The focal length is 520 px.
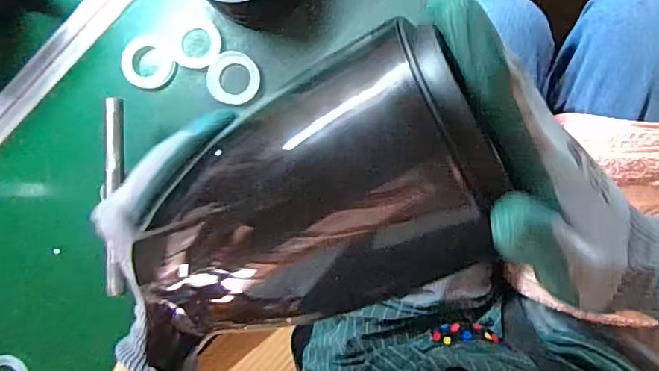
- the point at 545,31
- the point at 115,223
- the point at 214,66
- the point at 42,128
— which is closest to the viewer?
the point at 115,223

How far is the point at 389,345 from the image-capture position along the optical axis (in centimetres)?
47.3

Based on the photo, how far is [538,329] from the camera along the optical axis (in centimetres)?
48.8

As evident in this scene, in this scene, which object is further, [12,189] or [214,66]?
[12,189]

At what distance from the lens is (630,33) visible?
39.1 cm

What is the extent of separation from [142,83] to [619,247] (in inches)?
20.81

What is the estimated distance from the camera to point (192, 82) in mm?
600

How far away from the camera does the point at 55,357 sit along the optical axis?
0.76m

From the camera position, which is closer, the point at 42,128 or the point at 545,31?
the point at 545,31

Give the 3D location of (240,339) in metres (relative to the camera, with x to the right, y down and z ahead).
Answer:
(-0.102, 0.180, 0.640)

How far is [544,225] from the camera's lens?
7.40 inches

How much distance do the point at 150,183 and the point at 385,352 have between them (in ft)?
0.89

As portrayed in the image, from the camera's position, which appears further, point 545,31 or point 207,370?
point 207,370

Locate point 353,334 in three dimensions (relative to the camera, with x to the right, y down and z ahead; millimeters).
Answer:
(25, 138, 497)

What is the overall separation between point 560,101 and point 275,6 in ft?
1.09

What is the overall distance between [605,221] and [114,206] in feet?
0.87

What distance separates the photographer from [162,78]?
606 mm

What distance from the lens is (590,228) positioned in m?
0.23

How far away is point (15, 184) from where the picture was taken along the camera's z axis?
2.184ft

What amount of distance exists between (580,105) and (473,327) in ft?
0.72

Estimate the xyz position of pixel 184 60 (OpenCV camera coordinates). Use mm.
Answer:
(-164, -145, 608)

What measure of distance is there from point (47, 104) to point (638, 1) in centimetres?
64.2

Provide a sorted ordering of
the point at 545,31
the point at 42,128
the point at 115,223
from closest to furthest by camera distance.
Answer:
the point at 115,223 → the point at 545,31 → the point at 42,128
